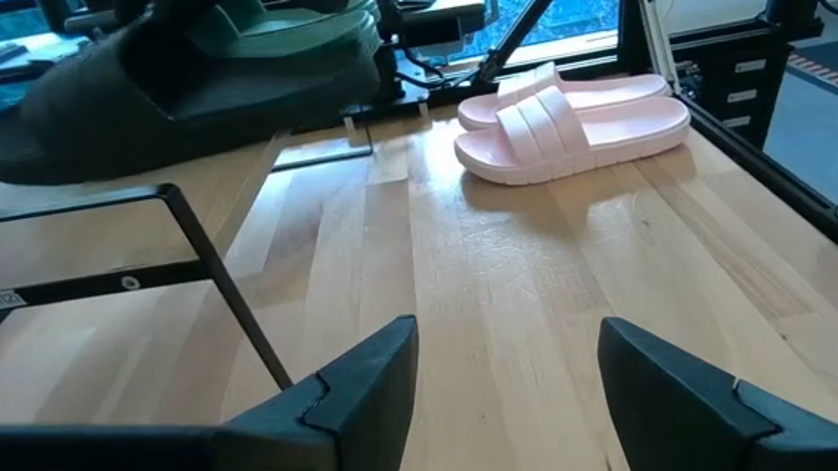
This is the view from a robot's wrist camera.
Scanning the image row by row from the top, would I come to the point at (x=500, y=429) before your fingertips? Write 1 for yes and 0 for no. 0.
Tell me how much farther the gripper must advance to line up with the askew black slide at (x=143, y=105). 7.2 inches.
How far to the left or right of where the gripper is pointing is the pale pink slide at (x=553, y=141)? Right 3.0 inches.
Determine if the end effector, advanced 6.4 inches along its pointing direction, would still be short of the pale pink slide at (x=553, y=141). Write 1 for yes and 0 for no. 1
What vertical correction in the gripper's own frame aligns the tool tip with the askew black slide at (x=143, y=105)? Up 1.8 inches.
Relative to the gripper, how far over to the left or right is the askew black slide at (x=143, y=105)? Left 7.6 inches.
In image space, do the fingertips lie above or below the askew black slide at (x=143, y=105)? Below.
